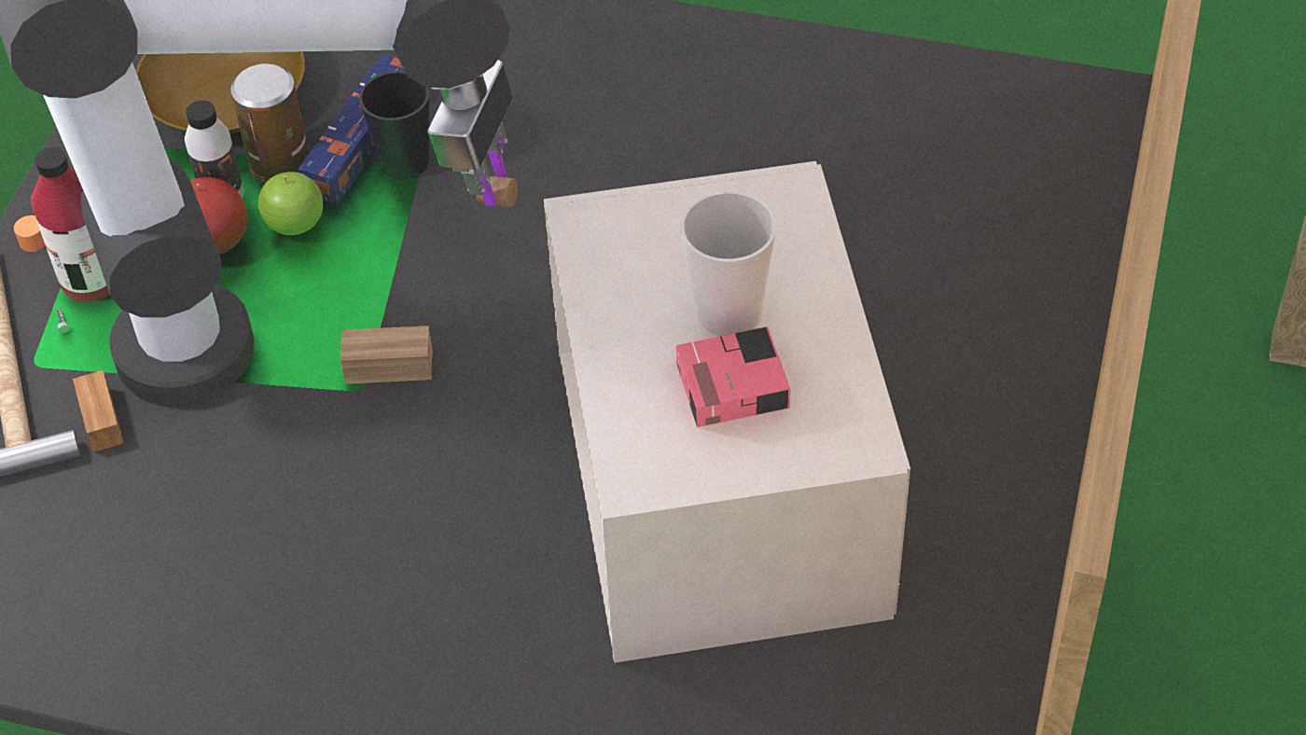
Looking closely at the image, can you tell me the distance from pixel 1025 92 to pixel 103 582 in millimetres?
1122

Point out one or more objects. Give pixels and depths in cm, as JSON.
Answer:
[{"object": "can", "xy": [270, 120], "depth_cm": 235.5}]

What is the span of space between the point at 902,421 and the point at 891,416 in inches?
11.14

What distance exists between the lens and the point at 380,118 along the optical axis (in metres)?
2.348

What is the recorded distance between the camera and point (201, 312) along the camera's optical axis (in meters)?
2.204

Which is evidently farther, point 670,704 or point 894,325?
point 894,325

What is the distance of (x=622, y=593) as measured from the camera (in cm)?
195.6

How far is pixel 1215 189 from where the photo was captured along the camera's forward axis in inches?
138.77

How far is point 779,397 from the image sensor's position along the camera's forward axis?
6.292ft

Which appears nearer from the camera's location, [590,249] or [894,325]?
[590,249]

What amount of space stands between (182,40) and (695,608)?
66.9cm

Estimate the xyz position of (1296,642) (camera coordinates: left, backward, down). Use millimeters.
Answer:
(-858, -3001, 367)

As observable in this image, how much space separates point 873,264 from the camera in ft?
7.659

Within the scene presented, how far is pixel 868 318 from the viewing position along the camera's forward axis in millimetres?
2288

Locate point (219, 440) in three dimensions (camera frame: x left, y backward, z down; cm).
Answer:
(42.7, -221.4, 7.2)

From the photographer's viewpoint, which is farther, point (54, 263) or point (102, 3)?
point (54, 263)

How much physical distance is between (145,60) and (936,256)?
2.972 ft

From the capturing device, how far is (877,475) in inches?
74.21
